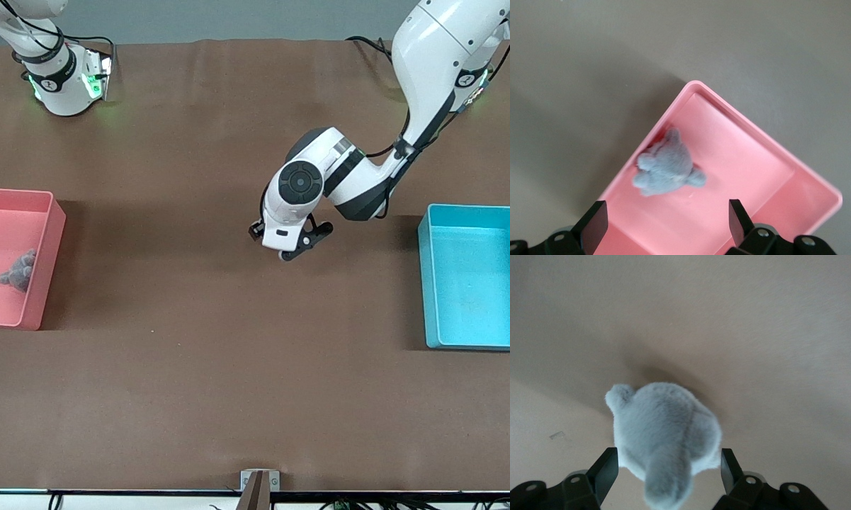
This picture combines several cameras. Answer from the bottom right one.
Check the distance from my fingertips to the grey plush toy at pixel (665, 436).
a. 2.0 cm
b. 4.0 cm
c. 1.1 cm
b
